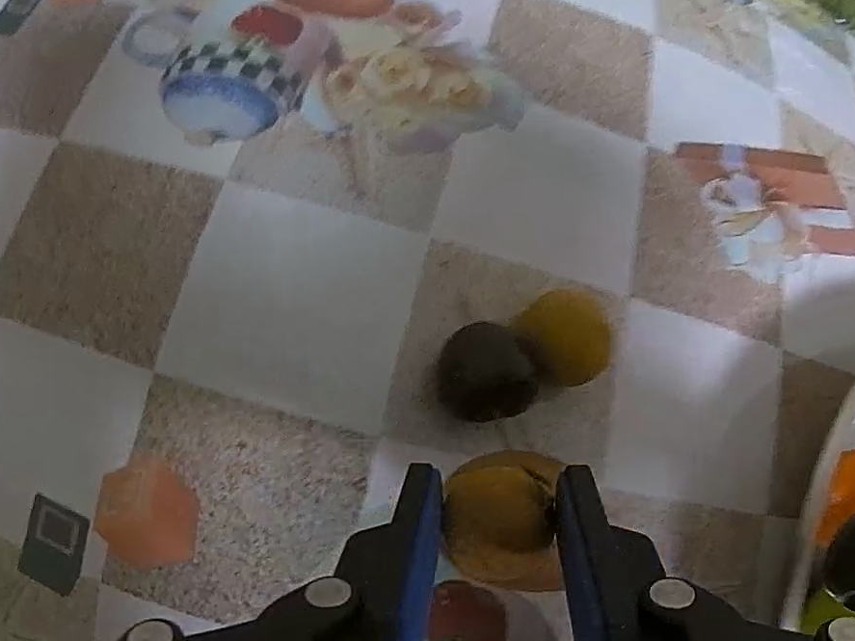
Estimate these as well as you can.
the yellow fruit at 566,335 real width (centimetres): 2.4
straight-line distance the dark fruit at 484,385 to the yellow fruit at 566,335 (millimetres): 26
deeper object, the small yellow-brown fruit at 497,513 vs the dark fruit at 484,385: dark fruit
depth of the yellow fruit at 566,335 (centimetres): 15.6
